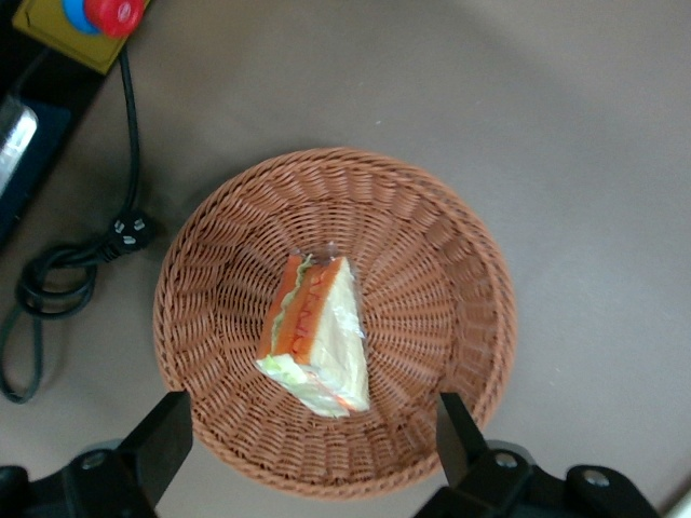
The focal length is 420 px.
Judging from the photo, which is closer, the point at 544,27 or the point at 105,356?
the point at 544,27

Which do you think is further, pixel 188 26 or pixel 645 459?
pixel 645 459

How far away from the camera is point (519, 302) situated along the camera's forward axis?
385 millimetres

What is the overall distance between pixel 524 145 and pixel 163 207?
1.073 ft

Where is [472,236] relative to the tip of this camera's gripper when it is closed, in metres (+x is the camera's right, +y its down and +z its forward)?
(0.106, -0.073, 0.154)

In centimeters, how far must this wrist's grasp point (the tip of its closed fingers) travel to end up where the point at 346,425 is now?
24.6

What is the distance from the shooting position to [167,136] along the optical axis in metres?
0.370

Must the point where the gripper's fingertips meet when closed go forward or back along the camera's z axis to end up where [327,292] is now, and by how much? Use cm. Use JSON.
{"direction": "forward", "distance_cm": 14.2}

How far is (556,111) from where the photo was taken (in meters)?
0.362

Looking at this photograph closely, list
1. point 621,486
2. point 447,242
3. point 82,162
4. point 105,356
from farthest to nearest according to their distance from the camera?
point 105,356 → point 82,162 → point 447,242 → point 621,486

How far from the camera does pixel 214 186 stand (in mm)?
376

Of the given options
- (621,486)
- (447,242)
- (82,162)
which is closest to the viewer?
(621,486)

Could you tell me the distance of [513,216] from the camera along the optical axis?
376 millimetres

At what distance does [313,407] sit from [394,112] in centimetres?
26.2

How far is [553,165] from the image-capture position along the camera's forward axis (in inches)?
14.52

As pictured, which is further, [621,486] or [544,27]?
[544,27]

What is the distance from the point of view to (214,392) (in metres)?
0.371

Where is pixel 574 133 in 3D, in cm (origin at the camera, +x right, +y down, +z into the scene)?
(19.9, -11.5, 36.5)

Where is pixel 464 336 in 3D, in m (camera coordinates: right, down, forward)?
(0.102, 0.063, 0.366)

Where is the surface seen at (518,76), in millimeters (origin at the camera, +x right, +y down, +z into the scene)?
(147, -163, 359)

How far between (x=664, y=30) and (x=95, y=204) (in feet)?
1.695

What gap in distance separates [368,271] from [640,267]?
25.0cm

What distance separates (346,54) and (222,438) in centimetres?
34.7

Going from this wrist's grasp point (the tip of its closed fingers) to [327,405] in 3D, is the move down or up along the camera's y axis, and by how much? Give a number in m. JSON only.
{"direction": "down", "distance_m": 0.062}

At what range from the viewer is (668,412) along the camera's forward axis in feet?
1.307

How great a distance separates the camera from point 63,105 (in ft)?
1.083

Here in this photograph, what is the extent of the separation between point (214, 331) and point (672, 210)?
0.427 metres
